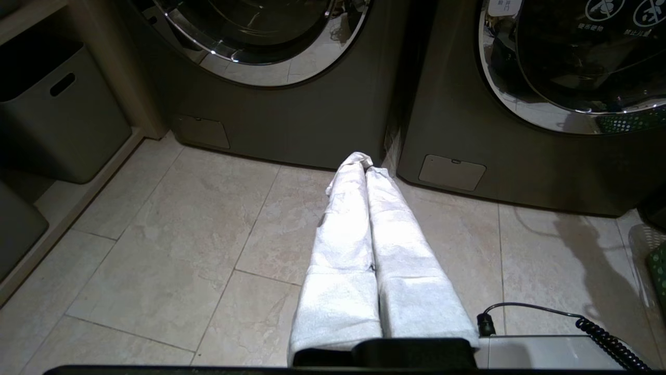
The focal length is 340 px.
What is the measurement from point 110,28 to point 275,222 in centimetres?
66.4

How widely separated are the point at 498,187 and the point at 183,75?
933 millimetres

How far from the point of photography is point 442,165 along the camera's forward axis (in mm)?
967

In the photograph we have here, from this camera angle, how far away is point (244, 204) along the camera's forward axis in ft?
3.425

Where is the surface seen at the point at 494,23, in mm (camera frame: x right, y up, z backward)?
(309, 315, -640)

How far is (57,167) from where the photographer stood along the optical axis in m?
0.947

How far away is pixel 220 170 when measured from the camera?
1133mm

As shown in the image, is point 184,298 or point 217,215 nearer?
point 184,298

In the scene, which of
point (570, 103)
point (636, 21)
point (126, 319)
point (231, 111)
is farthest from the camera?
point (231, 111)

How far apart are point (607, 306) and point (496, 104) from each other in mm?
582

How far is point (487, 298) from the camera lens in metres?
0.855

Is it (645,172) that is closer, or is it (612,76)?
(612,76)

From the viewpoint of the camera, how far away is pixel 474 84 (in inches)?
29.58

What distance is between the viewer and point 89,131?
968 mm

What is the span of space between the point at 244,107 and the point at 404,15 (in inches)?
19.35

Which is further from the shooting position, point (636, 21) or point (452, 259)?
point (452, 259)

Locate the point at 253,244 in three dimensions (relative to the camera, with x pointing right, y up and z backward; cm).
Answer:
(-22.2, -15.3, -96.2)

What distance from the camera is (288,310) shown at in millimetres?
847

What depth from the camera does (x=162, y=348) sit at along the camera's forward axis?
79.8cm

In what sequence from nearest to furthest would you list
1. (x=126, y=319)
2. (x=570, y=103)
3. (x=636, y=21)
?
(x=636, y=21) → (x=570, y=103) → (x=126, y=319)

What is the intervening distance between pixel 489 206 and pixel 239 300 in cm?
77.0

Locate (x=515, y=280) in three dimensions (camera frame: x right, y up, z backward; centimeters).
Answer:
(48.3, -23.8, -88.3)

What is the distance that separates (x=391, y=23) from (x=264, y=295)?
705 millimetres
